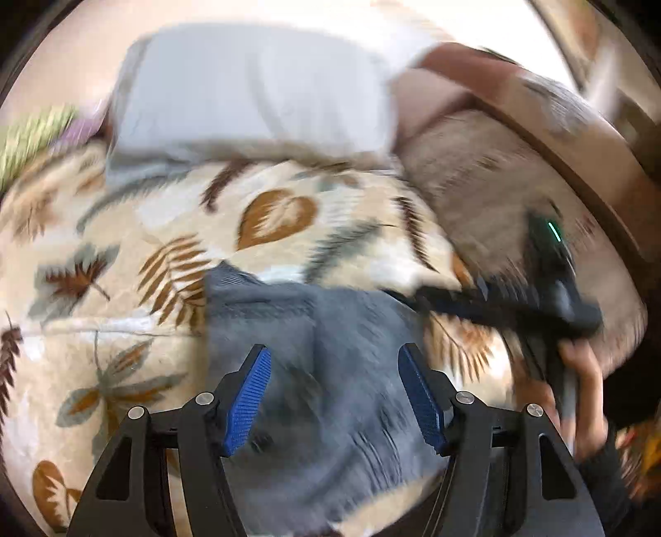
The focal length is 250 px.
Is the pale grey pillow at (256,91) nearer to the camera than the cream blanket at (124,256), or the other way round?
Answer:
The cream blanket
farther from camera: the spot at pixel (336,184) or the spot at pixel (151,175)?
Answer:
The spot at pixel (336,184)
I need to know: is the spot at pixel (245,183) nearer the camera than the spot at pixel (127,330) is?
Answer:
Nope
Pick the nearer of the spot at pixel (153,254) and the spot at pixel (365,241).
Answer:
The spot at pixel (153,254)
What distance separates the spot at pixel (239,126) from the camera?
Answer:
336 mm
